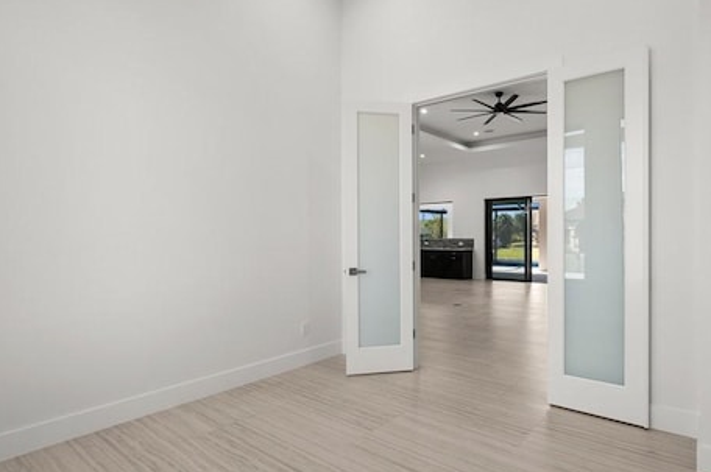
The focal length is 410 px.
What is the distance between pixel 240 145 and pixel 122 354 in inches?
70.5

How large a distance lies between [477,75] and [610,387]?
258 centimetres

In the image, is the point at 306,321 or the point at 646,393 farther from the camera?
the point at 306,321

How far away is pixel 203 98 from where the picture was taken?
333cm

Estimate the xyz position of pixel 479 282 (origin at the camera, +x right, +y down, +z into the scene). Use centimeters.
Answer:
(330, 123, 1045)

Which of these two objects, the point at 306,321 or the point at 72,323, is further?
the point at 306,321

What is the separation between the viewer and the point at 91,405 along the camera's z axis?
2777 millimetres

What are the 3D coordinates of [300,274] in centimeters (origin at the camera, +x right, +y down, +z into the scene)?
(-51, 37, 397)

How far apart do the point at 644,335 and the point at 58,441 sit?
366 centimetres

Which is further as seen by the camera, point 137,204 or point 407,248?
point 407,248

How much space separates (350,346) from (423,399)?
861mm

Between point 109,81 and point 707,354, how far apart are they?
3.87m

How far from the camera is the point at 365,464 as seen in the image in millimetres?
2187

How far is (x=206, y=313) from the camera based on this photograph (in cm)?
334

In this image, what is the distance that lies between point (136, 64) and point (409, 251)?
2540mm

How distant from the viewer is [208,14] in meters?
3.37

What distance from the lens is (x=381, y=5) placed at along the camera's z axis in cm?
408

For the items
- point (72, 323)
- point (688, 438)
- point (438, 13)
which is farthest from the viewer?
point (438, 13)

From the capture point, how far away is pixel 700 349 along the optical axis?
6.37 feet

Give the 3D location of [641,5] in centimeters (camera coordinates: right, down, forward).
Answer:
(187, -151, 250)

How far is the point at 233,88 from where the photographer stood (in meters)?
3.51

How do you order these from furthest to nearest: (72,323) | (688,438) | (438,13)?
(438,13) → (72,323) → (688,438)

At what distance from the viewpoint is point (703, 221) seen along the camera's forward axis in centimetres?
193
